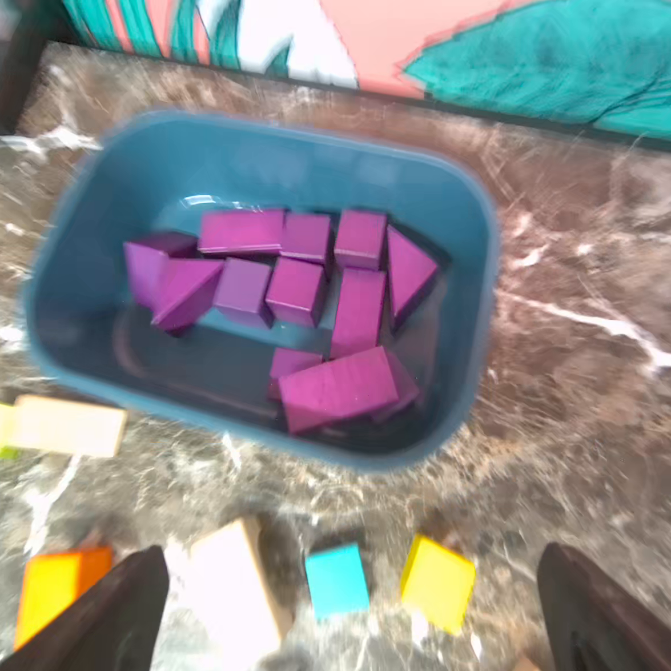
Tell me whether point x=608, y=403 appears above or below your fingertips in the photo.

above

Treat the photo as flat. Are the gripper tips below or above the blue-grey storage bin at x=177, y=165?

below

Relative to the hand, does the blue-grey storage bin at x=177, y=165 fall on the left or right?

left

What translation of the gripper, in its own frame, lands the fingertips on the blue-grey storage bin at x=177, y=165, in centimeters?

11.8 centimeters left, 7.8 centimeters up, 22.5 centimeters forward

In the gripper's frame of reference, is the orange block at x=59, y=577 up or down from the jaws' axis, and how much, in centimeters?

10.3 centimeters down

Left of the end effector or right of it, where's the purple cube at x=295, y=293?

left

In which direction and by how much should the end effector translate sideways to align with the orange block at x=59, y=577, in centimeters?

15.4 centimeters left

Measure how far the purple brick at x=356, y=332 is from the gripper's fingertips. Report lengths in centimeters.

15.9 centimeters

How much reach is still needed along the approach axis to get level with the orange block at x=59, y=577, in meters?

0.069 meters

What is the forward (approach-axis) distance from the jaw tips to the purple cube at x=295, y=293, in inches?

6.4 inches

